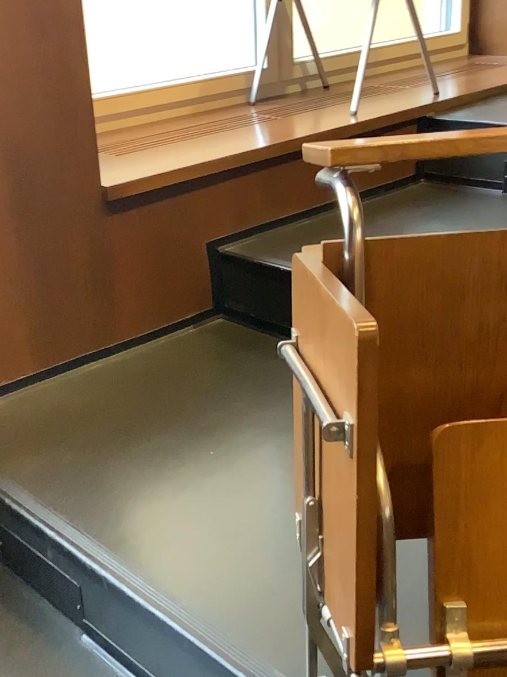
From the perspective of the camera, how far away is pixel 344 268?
3.57 feet

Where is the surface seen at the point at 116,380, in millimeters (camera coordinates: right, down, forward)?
(-358, 110, 2378)

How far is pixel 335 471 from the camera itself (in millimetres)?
984

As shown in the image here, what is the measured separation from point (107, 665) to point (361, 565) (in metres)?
0.82

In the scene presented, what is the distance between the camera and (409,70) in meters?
3.90

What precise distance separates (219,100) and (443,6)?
151 centimetres

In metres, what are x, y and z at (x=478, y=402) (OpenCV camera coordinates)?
(0.28, 0.08, 1.18)

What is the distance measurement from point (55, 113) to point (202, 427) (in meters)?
0.84

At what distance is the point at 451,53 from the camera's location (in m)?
4.26

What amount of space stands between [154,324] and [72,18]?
2.87 ft

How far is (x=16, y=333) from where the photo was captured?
89.4 inches

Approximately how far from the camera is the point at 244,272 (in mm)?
2574

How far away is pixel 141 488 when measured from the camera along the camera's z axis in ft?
6.19

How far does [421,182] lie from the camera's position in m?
3.36

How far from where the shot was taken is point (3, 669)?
167 centimetres

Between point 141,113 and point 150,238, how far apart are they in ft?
2.63

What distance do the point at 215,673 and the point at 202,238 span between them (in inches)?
57.6

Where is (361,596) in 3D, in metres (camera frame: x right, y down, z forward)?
(0.12, 0.28, 1.03)
